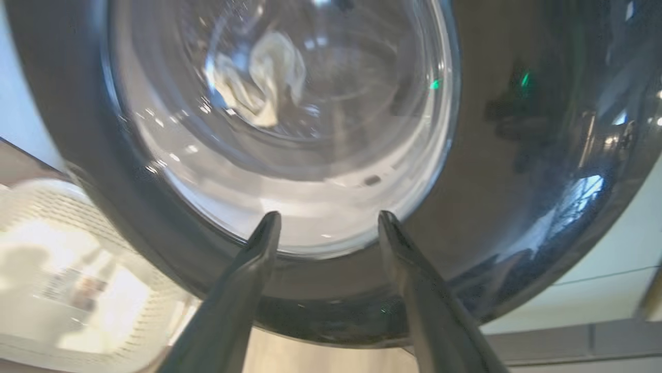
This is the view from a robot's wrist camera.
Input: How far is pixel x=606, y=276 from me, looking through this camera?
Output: 47.6 centimetres
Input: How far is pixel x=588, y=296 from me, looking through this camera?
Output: 54.0 centimetres
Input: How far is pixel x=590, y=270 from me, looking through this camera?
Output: 46.1 centimetres
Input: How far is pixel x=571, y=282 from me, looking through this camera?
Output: 51.7 centimetres
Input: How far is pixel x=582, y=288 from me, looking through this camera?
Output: 52.4 centimetres
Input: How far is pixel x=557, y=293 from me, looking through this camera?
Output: 54.5 centimetres
